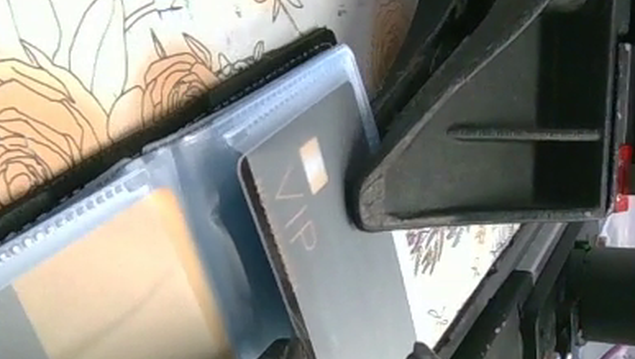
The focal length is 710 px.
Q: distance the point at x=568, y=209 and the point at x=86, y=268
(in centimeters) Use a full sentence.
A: The actual distance between the point at x=568, y=209 and the point at x=86, y=268 is close to 13.8 cm.
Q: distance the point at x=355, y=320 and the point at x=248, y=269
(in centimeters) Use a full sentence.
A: The actual distance between the point at x=355, y=320 and the point at x=248, y=269 is close to 3.8 cm.
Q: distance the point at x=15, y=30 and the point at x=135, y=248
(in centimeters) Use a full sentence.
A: The actual distance between the point at x=15, y=30 and the point at x=135, y=248 is close to 3.9 cm.
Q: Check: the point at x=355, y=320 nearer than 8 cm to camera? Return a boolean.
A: False
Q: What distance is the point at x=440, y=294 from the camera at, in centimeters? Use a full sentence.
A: The camera sees the point at x=440, y=294 at a depth of 27.2 cm.
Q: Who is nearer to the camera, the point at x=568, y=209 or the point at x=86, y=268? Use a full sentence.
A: Of the point at x=86, y=268 and the point at x=568, y=209, the one nearer the lens is the point at x=86, y=268.
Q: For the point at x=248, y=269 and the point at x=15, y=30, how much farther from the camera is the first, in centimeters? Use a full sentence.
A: From the viewpoint, the point at x=248, y=269 is farther than the point at x=15, y=30 by approximately 3.9 cm.
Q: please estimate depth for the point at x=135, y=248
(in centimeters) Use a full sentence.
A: In camera coordinates, the point at x=135, y=248 has a depth of 12.5 cm.
